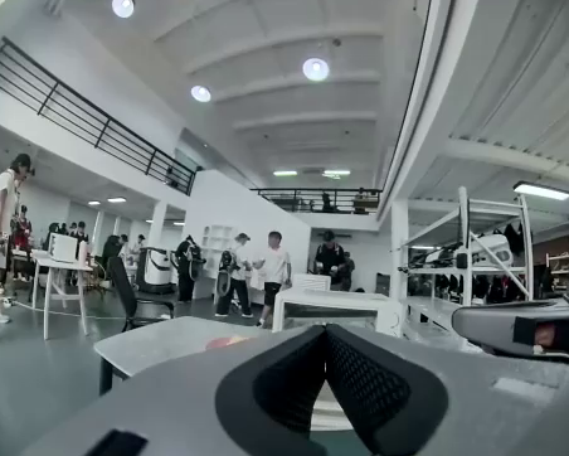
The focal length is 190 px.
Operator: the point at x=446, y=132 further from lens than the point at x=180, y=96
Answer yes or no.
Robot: No.
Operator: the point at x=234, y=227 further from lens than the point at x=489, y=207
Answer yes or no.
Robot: Yes.
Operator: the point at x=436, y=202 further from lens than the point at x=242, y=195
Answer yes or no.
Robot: No.
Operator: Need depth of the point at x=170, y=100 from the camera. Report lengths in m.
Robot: 4.49 m.
